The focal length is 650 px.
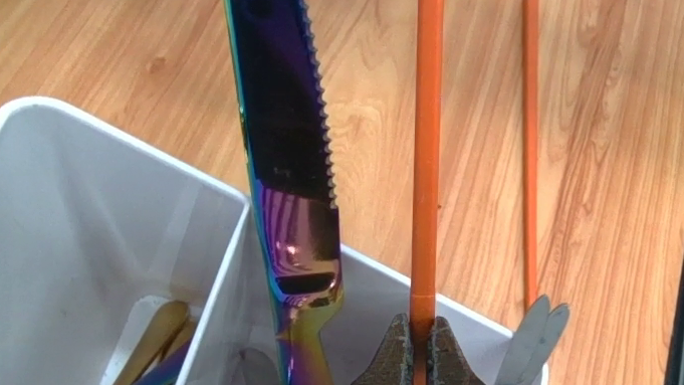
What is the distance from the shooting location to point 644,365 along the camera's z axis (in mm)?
273

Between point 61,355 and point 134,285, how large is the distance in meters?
0.043

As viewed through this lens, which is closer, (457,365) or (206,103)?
(457,365)

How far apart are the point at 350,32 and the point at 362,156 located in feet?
0.221

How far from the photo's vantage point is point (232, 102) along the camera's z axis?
0.996ft

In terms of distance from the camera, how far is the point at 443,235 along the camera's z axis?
288 mm

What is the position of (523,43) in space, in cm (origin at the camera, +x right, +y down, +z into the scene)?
(9.5, -7.7, 33.7)

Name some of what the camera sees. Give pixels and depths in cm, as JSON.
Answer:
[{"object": "white tray", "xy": [43, 234], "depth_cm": 16.6}]

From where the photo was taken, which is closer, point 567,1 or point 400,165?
point 400,165

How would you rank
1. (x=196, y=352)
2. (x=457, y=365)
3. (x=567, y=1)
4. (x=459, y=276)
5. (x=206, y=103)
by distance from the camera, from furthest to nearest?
(x=567, y=1)
(x=206, y=103)
(x=459, y=276)
(x=196, y=352)
(x=457, y=365)

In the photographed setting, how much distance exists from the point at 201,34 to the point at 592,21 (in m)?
0.204

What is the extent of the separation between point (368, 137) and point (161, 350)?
0.129m

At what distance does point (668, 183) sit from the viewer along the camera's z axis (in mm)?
314

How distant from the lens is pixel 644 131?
32.6 cm

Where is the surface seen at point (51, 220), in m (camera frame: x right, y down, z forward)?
(-0.070, 0.007, 0.168)

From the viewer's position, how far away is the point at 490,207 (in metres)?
0.297

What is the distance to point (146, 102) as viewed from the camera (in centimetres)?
29.8

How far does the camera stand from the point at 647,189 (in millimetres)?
312
